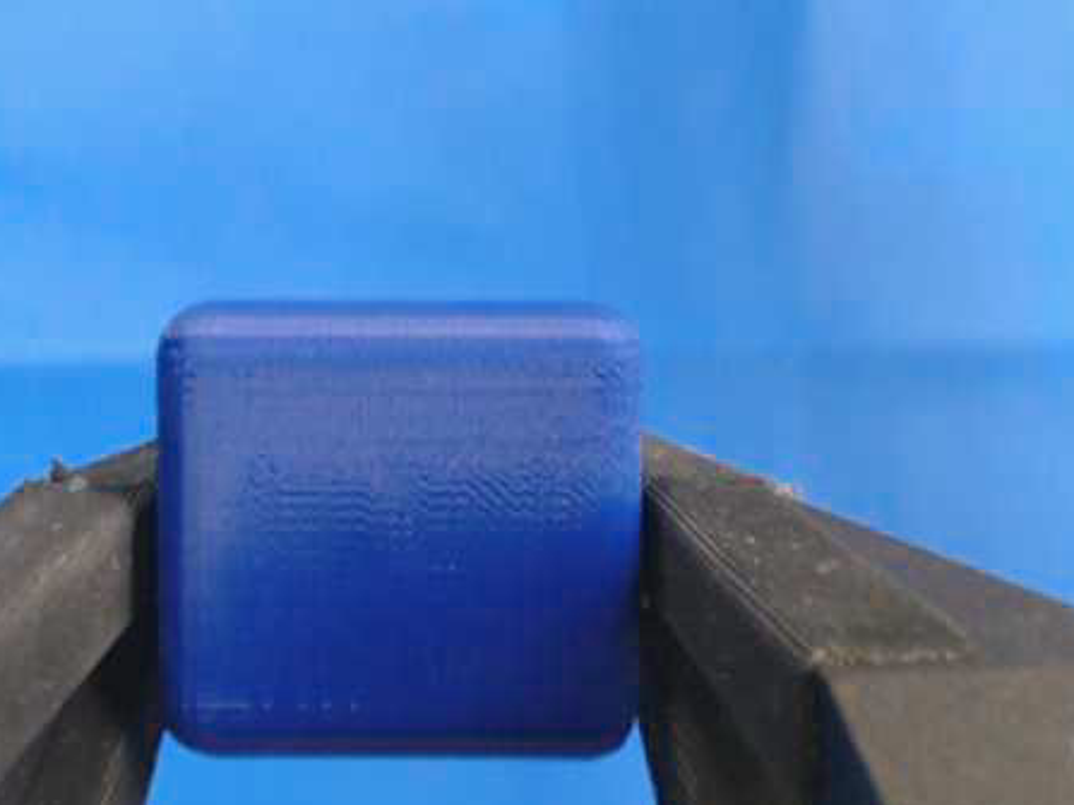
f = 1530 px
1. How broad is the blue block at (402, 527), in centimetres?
4.2
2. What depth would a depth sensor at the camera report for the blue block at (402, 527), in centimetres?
13.5
